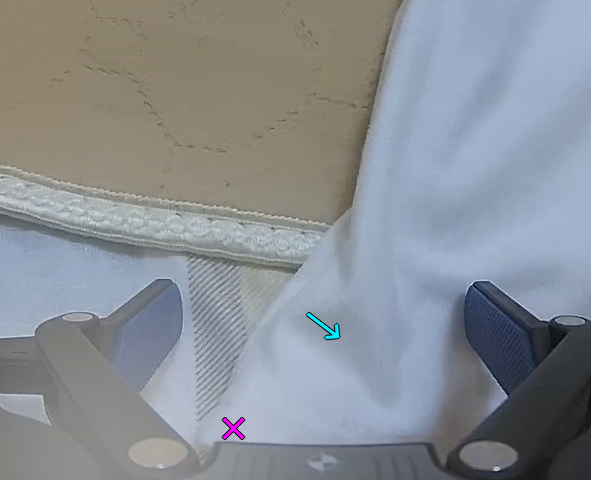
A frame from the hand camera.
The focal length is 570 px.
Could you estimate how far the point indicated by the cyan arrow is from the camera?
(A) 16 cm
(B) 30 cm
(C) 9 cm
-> (A)
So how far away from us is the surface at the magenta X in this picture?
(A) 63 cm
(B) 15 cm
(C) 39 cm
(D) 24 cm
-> (B)
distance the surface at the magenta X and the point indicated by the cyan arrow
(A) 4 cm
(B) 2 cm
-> (A)
